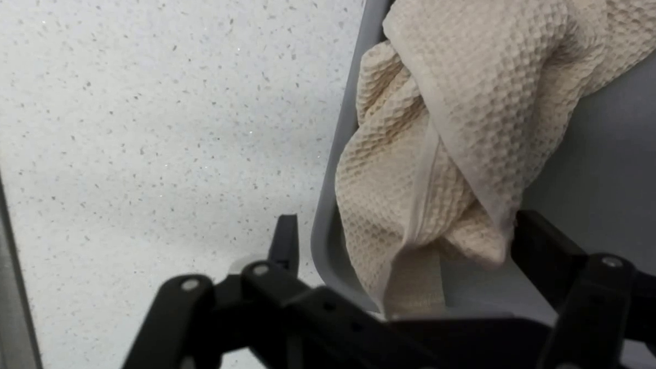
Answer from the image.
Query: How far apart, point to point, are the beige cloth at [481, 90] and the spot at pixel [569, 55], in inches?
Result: 2.3 in
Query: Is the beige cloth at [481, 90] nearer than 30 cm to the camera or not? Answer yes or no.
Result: Yes.
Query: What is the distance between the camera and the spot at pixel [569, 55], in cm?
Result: Roughly 18.7 cm from the viewpoint.
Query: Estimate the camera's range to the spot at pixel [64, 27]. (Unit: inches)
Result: It's 9.7 in away.
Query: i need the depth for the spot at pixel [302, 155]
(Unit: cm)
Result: The camera is 26.7 cm from the spot at pixel [302, 155].
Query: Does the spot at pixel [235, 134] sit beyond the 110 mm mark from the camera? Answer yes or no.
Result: Yes.
